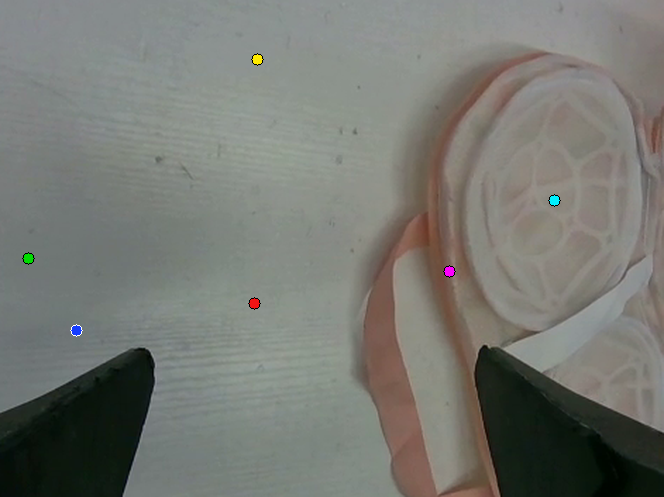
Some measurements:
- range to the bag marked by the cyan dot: 31.8 cm
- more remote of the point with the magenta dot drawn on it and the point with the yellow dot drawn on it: the point with the magenta dot drawn on it
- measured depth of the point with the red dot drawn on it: 25.3 cm
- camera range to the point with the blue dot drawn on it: 21.9 cm
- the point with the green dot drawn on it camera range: 20.9 cm
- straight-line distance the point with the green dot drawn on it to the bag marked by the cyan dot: 27.0 cm
